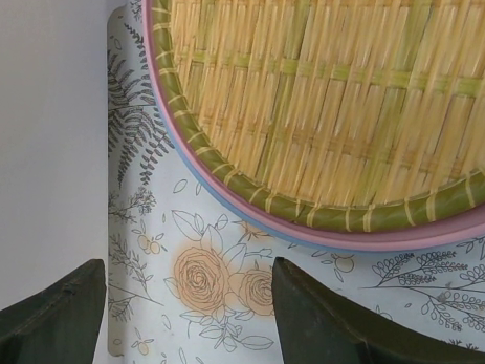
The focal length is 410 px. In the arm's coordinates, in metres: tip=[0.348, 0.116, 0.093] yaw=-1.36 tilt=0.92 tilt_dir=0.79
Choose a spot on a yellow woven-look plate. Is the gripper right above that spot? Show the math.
Yellow woven-look plate: pixel (349, 92)
Going straight down, the gripper lands at: (279, 234)
Offset right in the image ≈ 0.040 m
Offset up in the image ≈ 0.065 m
Image right, in the arm's axes = (cos(yaw), sin(yaw)) = (cos(-1.36), sin(-1.36)) = (0.209, -0.978)
Image up, in the arm's axes = (-sin(yaw), cos(yaw)) = (0.978, 0.209)
Move = offset right · image right + offset up · image up = 0.040 · (0.209, -0.978) + 0.065 · (0.978, 0.209) = (0.072, -0.026) m
Target = tip + move = (0.348, 0.116) + (0.072, -0.026) = (0.420, 0.090) m
Length of the move = √(0.072² + (-0.026)²) = 0.077 m
Lined up (within 0.02 m)? 0.077 ≥ 0.02, so no
